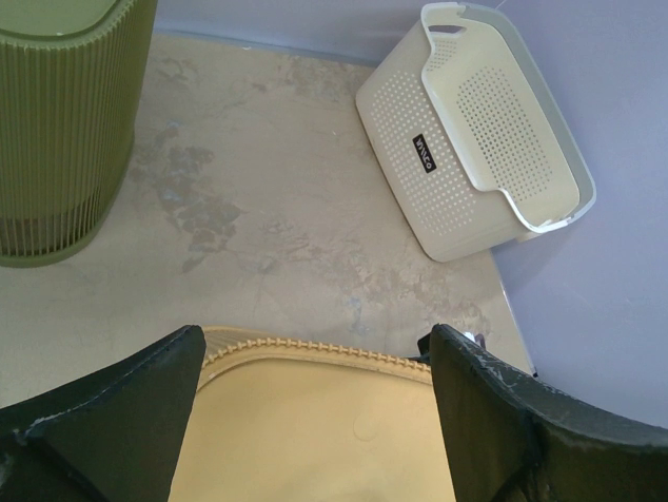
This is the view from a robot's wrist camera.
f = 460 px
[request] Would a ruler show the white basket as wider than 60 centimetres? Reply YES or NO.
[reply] NO
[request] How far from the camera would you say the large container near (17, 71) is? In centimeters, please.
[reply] 23.4 centimetres.
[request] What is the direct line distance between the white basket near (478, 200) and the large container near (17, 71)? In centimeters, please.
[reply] That's roughly 55.3 centimetres.
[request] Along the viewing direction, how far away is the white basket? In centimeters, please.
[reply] I'd estimate 64.8 centimetres.
